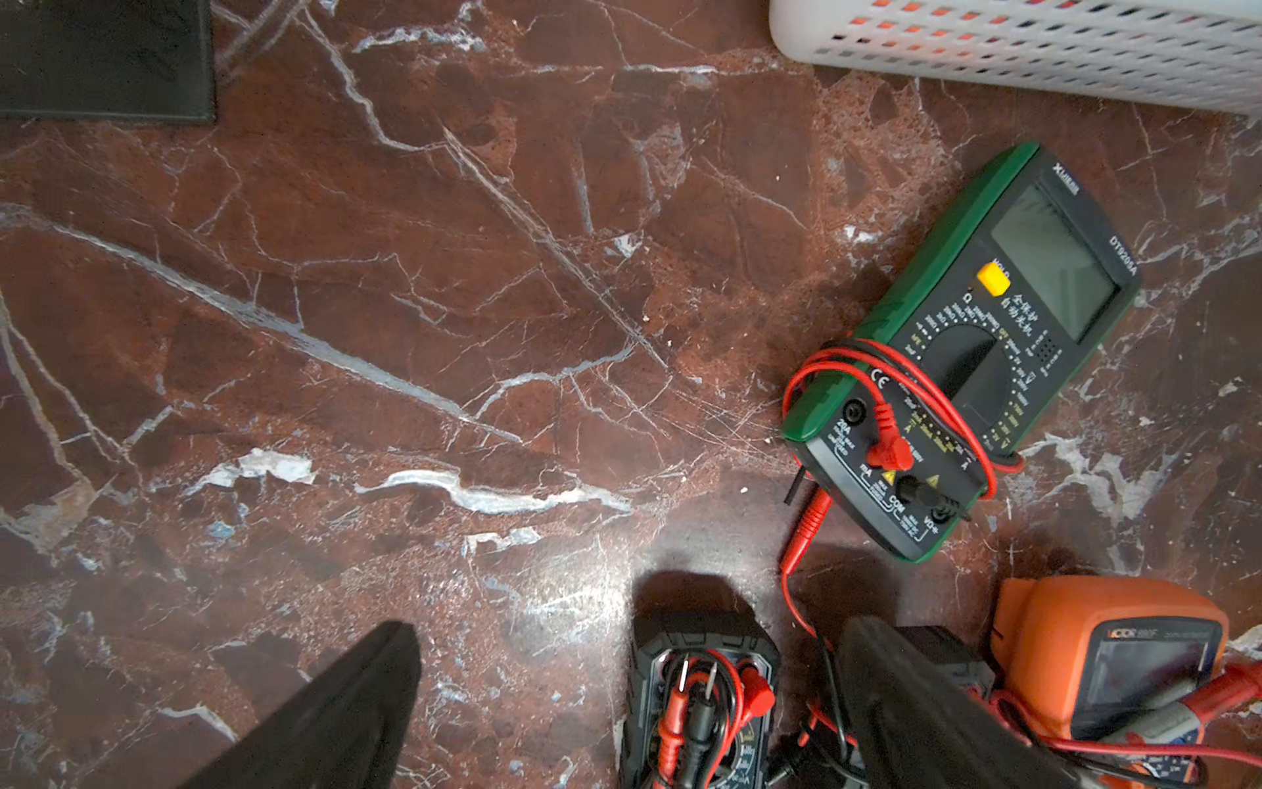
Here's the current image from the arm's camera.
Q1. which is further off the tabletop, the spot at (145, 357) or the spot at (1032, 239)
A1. spot at (1032, 239)

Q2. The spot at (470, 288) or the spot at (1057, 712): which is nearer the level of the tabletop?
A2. spot at (470, 288)

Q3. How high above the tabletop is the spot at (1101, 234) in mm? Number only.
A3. 27

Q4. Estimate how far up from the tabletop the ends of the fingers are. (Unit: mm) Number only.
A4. 117

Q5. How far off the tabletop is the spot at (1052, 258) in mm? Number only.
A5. 28

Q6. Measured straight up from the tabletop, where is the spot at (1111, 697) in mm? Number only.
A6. 43

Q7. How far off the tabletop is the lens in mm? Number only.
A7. 208

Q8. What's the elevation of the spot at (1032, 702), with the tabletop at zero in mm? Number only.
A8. 34

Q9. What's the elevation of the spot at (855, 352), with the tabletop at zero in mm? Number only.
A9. 37

